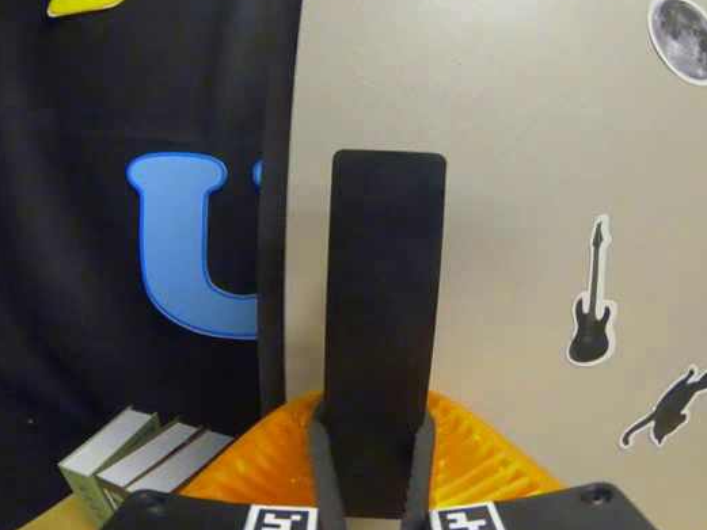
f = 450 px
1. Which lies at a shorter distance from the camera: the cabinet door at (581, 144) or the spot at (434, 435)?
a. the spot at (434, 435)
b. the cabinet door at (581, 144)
a
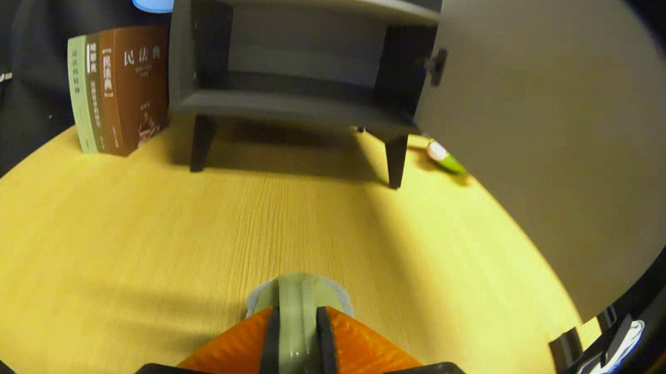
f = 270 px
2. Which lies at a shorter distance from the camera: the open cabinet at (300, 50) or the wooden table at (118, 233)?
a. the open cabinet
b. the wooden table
b
